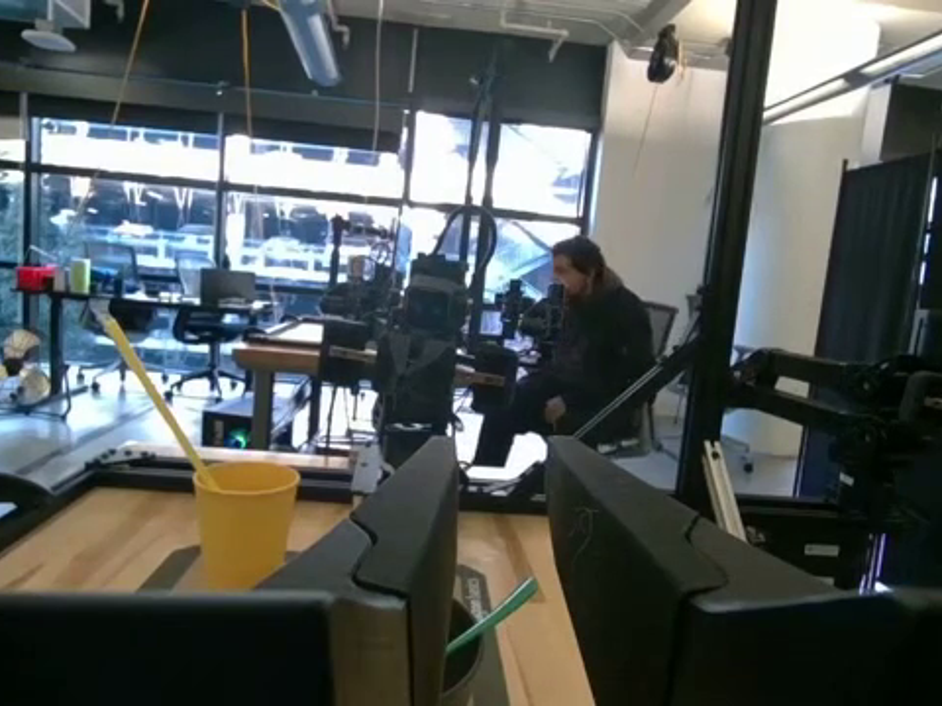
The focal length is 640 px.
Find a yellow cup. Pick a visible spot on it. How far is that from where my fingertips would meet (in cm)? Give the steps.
Where the fingertips would meet: pixel (507, 470), depth ~ 11.0 cm
Yellow cup: pixel (244, 508), depth ~ 47.7 cm
Forward = object depth - fingertip depth = 47.7 - 11.0 = 36.7 cm
Right of the fingertips ~ -16.3 cm
Down from the fingertips ~ 9.4 cm
Distance = sqrt(forward**2 + right**2 + down**2) = sqrt(36.7**2 + (-16.3)**2 + 9.4**2) = 41.2 cm
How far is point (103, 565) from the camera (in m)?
0.563
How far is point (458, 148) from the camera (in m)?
4.433
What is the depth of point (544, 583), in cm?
61.1
